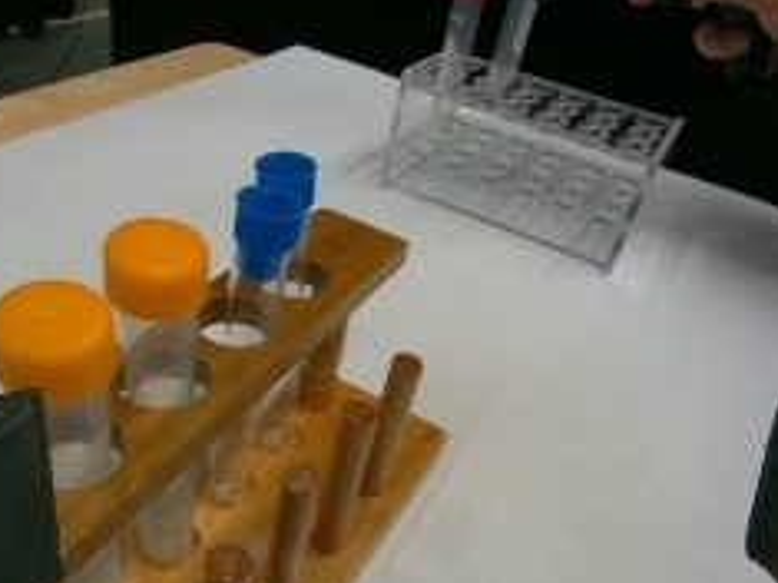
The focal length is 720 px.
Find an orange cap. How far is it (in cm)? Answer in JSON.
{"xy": [54, 349], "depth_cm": 11.6}
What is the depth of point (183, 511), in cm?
20.5
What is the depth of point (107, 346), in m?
0.12
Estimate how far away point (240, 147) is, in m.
0.48
